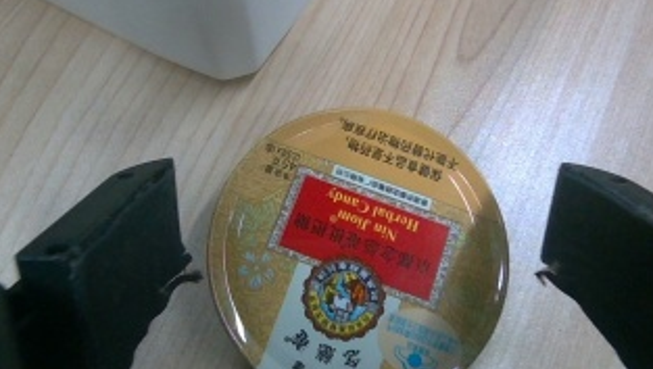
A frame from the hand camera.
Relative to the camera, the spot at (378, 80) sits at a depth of 141 mm.
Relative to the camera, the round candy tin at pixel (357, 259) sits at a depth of 105 mm.
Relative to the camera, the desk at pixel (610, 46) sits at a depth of 146 mm.
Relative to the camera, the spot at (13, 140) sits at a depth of 131 mm.
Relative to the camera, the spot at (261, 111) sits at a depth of 137 mm.
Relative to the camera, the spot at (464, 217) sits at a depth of 108 mm.
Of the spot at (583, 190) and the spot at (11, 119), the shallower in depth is the spot at (583, 190).
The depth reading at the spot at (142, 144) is 133 mm.
